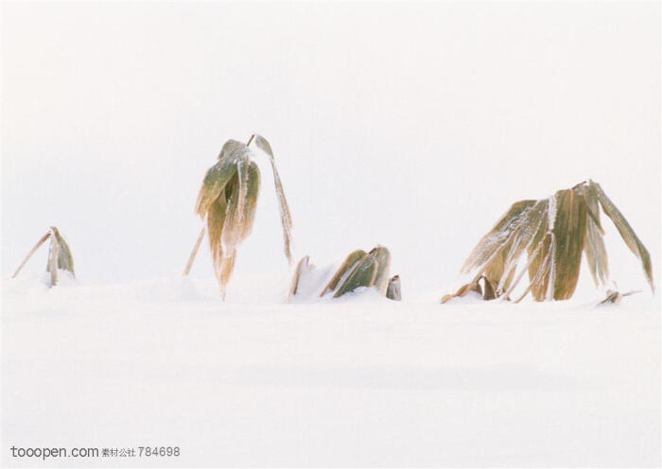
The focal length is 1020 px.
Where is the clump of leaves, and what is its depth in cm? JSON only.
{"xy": [549, 246], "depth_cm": 168.6}
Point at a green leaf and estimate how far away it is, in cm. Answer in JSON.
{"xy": [625, 232], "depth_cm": 166.4}
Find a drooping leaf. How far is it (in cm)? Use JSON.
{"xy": [280, 197], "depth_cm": 170.0}
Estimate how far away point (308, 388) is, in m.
1.102
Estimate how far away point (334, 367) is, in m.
1.144
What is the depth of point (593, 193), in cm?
167.7
